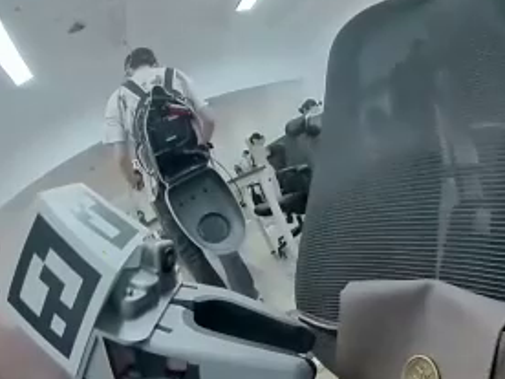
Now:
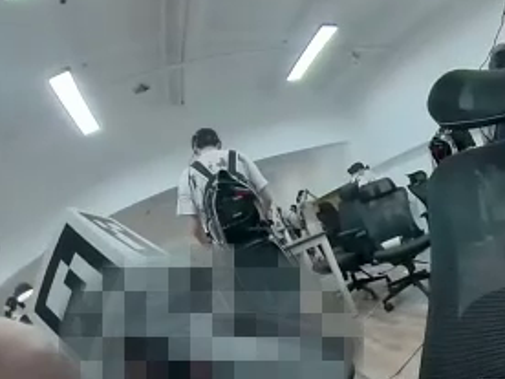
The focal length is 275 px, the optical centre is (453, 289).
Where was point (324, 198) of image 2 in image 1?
[277, 141]
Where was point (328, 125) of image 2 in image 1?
[281, 60]
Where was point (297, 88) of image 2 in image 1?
[248, 20]
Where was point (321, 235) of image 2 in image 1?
[265, 170]
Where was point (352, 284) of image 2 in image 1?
[296, 228]
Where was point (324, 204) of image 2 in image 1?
[276, 146]
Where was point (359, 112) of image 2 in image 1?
[316, 46]
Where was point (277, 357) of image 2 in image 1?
moved
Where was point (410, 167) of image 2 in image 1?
hidden
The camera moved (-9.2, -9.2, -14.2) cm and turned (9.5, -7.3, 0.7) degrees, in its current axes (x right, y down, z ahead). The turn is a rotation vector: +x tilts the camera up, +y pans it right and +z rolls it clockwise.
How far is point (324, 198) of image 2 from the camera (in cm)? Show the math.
In image 1: (277, 141)
Lens distortion: too large to triangulate
Depth: about 486.2 cm
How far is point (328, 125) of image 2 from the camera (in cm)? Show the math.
In image 1: (281, 60)
Lens distortion: too large to triangulate
Depth: about 418.0 cm
